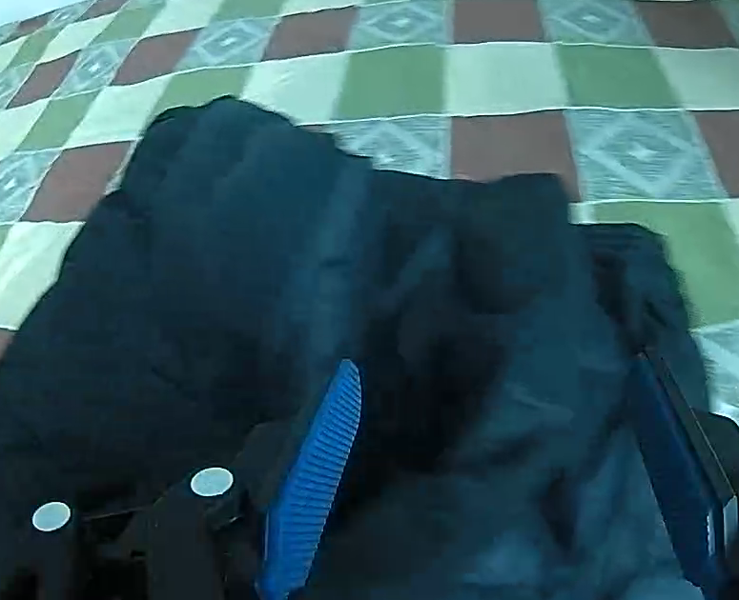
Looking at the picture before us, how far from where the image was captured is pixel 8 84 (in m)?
0.70

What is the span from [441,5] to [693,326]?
0.45 meters

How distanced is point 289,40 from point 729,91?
44.6 centimetres

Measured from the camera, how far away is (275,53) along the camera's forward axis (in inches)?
22.27

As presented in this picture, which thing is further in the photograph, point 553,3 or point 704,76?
point 553,3

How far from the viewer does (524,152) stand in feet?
1.35

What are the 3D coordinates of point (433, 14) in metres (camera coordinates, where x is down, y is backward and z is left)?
(-0.299, -0.561, -0.059)

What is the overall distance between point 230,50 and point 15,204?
0.28 meters

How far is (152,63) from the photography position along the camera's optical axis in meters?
0.61

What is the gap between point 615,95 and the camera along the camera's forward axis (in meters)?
0.43

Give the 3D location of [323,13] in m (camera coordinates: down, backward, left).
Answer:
(-0.317, -0.603, 0.063)

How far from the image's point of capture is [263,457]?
9.1 centimetres

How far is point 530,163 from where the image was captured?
0.40m

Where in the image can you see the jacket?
(345,346)

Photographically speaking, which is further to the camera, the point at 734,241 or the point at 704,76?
the point at 704,76

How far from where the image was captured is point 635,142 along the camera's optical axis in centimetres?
39.8

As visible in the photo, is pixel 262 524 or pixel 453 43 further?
pixel 453 43

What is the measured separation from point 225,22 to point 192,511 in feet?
2.25
